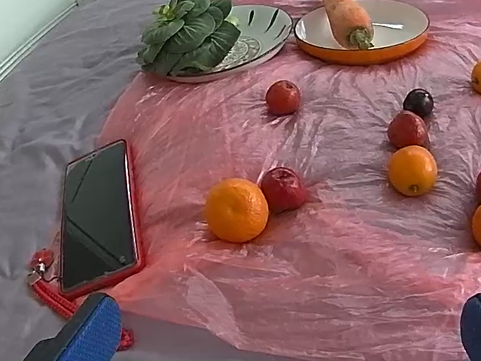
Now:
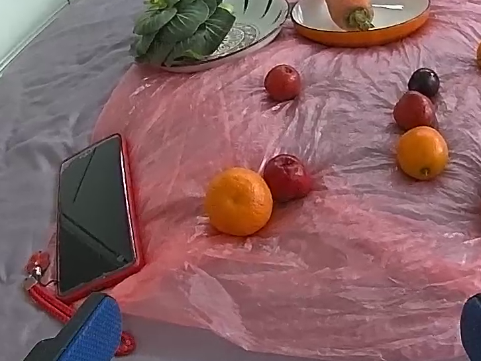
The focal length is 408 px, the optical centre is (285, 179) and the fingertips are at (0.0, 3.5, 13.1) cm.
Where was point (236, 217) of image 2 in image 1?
[234, 225]
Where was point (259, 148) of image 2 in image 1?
[258, 160]
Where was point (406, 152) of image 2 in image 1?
[397, 170]
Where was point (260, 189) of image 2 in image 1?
[257, 199]
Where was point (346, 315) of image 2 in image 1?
[332, 320]
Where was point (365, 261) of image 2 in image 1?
[352, 271]
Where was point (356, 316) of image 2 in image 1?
[342, 321]
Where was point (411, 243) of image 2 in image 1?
[396, 256]
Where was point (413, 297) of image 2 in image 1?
[395, 305]
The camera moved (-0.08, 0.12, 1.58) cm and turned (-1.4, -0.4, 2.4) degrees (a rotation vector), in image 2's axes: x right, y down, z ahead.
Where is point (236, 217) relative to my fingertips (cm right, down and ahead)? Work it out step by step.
In image 1: (234, 225)
Lens distortion: small
With the camera's turn undone = (234, 225) rotated by (1.4, 0.4, -2.4) degrees = (239, 217)
Disparity in x = 239 - 236 = 3 px, too small to triangulate
Depth ≈ 25.8 cm
Right of the camera = (x - centre x) * depth / focal length = (236 - 285) * 25.8 / 408 = -3.1 cm
Down from the camera = (y - centre y) * depth / focal length = (217 - 179) * 25.8 / 408 = 2.4 cm
Offset = (right, down, depth) - fingertips = (-3.1, 2.4, 25.8) - (0.0, 3.5, 13.1) = (-3.1, -1.1, 12.7) cm
Between the fingers? no
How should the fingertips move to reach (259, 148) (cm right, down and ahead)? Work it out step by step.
In image 1: (258, 160)
Lens distortion: small
With the camera's turn undone = (258, 160) rotated by (1.4, 0.4, -2.4) degrees = (260, 151)
Disparity in y = 151 - 148 = 3 px, too small to triangulate
Depth ≈ 31.5 cm
Right of the camera = (x - centre x) * depth / focal length = (259 - 285) * 31.5 / 408 = -2.0 cm
Down from the camera = (y - centre y) * depth / focal length = (148 - 179) * 31.5 / 408 = -2.4 cm
Offset = (right, down, depth) - fingertips = (-2.0, -2.4, 31.5) - (0.0, 3.5, 13.1) = (-2.0, -5.9, 18.4) cm
Between the fingers? no
